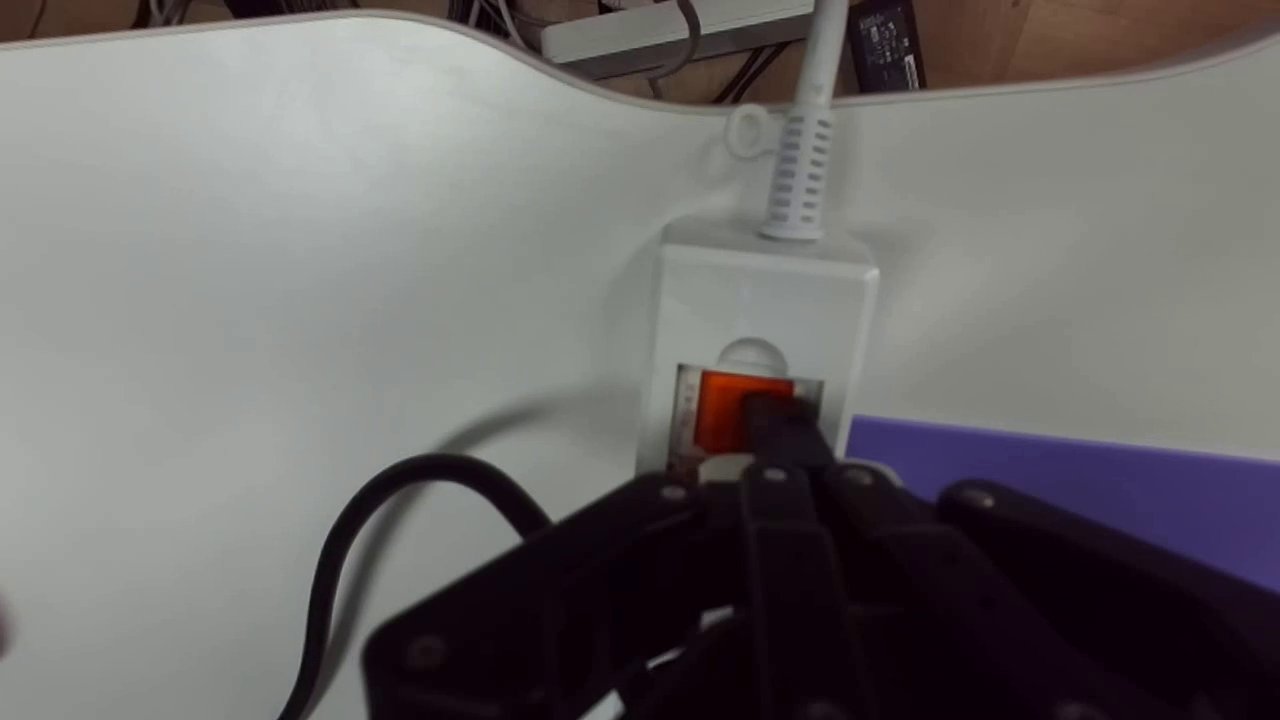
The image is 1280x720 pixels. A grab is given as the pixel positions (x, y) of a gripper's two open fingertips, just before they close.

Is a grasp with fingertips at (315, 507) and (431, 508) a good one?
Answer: Yes

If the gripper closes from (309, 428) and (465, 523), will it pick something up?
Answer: Yes

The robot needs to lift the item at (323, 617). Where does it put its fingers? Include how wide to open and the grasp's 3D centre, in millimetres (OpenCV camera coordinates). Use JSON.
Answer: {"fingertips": [[337, 451], [421, 524]], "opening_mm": 33, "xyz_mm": [-78, 37, 218]}

